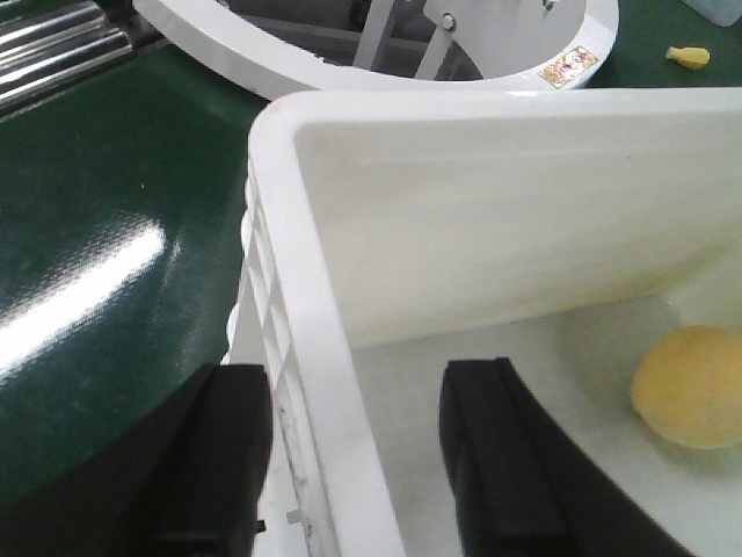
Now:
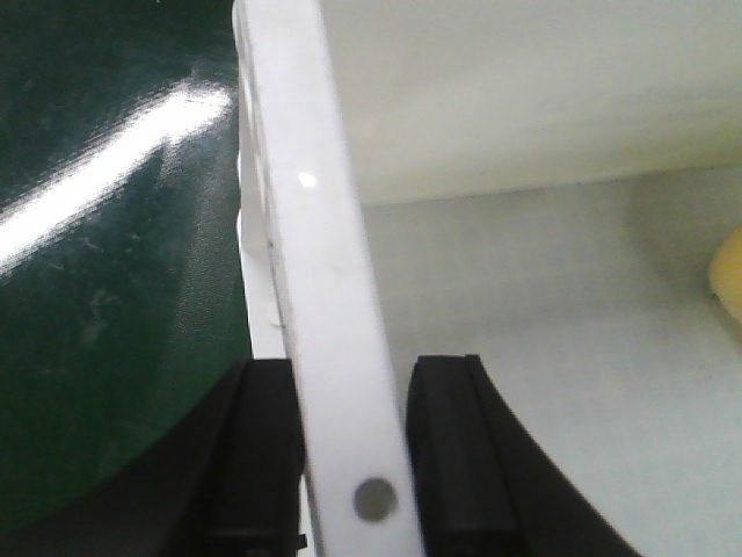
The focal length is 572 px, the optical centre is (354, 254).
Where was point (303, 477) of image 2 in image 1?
on the gripper
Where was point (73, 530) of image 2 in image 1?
on the gripper
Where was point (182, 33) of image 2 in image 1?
[166, 212]
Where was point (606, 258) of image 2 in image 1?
[542, 390]
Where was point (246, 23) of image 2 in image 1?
[271, 265]
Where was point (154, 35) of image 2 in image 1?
[142, 215]
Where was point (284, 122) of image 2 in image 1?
[301, 331]
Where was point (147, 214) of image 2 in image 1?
[134, 374]
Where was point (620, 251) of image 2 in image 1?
[553, 383]
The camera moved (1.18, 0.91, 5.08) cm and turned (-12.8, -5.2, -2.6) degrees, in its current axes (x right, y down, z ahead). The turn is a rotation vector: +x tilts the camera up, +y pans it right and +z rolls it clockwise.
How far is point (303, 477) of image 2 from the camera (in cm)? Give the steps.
Match in image 1: it moves with the camera, so can't triangulate
Depth: about 8.6 cm
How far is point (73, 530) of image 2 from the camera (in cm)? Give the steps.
Match in image 1: it moves with the camera, so can't triangulate
Depth: about 6.4 cm
